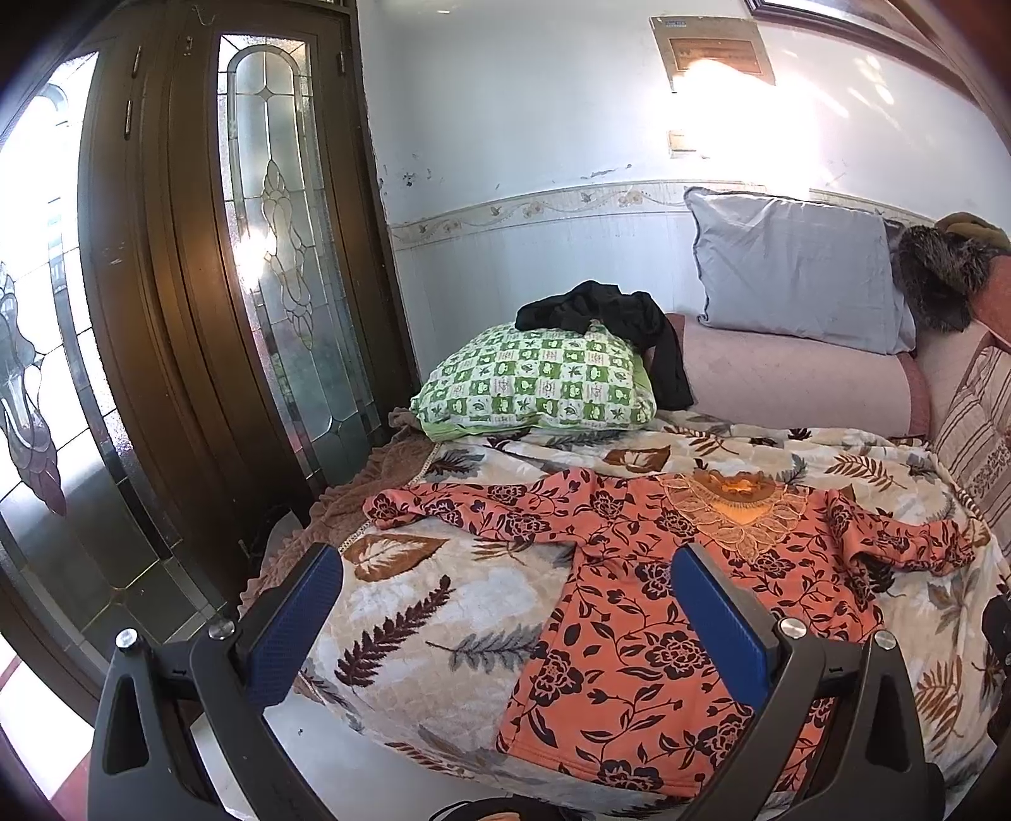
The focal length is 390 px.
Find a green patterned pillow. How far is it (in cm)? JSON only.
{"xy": [507, 380], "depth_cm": 79.8}
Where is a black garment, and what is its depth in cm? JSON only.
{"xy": [633, 317], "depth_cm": 83.8}
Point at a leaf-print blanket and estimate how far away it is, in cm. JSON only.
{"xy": [429, 634], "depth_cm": 44.7}
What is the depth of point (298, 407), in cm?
101.4
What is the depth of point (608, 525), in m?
0.56
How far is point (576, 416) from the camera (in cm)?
77.7
